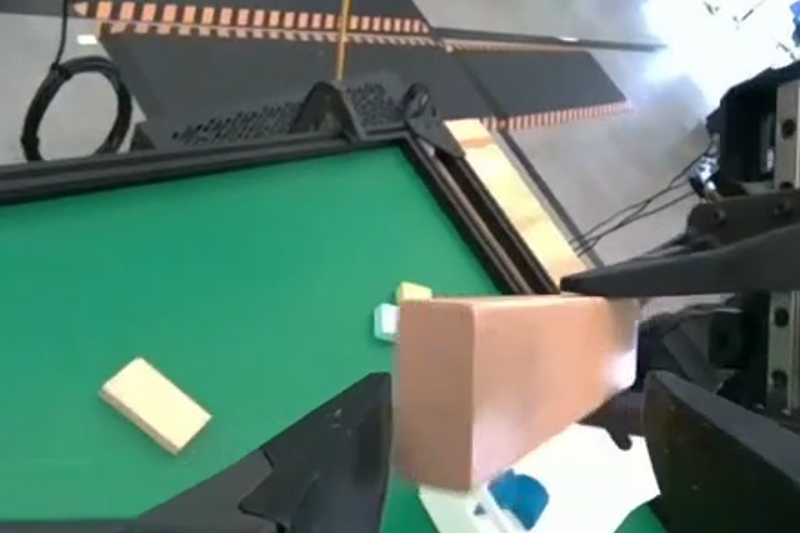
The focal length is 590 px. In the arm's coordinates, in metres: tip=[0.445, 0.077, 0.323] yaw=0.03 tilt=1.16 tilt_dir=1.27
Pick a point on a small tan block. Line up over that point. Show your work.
Small tan block: pixel (155, 404)
Spot straight below the gripper: (517, 407)
Error right in the picture ≈ -0.030 m
Error up in the picture ≈ 0.131 m
Picture right, in the arm's axes = (cos(yaw), sin(yaw)) = (cos(0.03), sin(0.03)) = (1.000, 0.030)
Picture up, in the arm's axes = (-sin(yaw), cos(yaw)) = (-0.030, 1.000)
Move = error right × picture right + error up × picture up = -0.030 × (1.000, 0.030) + 0.131 × (-0.030, 1.000) = (-0.034, 0.130) m
New position = tip + move = (0.445, 0.077) + (-0.034, 0.130) = (0.411, 0.207) m
Length of the move = √((-0.034)² + 0.130²) = 0.134 m
Lined up already (within 0.02 m)? 0.134 ≥ 0.02, so no
